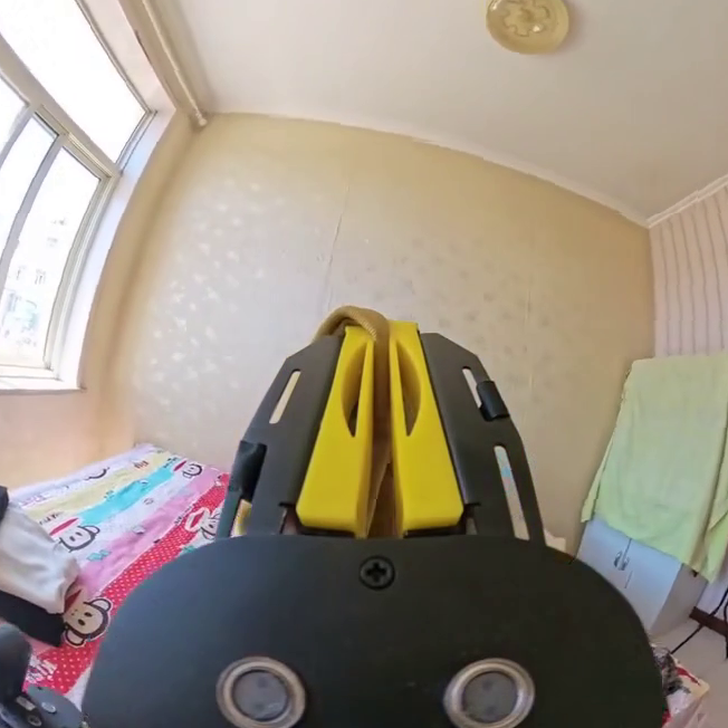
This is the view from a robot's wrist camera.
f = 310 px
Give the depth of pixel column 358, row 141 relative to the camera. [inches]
That's 73.0 in.

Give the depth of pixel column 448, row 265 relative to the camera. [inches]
That's 72.7 in.

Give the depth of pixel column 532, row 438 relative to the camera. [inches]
That's 71.2 in.

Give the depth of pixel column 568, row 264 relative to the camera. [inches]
That's 72.9 in.

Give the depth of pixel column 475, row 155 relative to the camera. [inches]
That's 73.6 in.

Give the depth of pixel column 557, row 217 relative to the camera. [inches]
That's 73.4 in.

